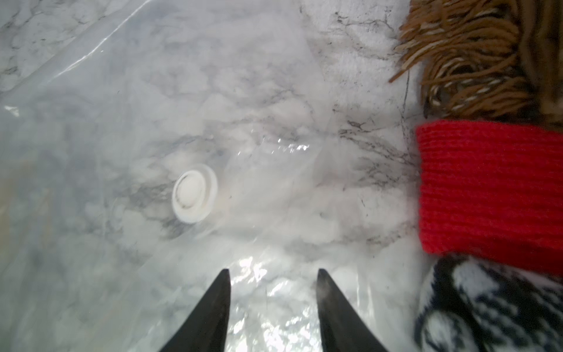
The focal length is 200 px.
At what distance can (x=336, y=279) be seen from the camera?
7.30 inches

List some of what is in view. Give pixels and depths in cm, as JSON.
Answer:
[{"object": "brown fringed scarf", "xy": [463, 55], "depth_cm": 17.2}]

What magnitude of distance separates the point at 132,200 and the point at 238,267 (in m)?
0.153

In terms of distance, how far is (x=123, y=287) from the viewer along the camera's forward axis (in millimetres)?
224

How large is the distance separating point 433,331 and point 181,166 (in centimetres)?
26.7

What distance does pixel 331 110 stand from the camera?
21.1cm

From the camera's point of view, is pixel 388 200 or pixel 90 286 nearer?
pixel 388 200

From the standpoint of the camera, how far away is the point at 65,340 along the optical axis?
22.8cm

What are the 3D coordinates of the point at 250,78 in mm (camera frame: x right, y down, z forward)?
(-30, -105, 234)

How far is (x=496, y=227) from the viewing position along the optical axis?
0.146 m

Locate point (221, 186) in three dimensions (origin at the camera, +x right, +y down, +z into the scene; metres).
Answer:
(-0.061, 0.014, 0.221)

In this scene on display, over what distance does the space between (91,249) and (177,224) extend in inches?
4.65

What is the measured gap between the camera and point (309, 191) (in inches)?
7.94

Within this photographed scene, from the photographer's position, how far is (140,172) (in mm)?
244

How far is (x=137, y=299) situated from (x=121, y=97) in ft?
0.785

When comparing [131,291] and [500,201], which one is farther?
[131,291]

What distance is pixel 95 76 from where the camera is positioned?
288 mm

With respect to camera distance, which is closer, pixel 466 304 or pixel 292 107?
pixel 466 304
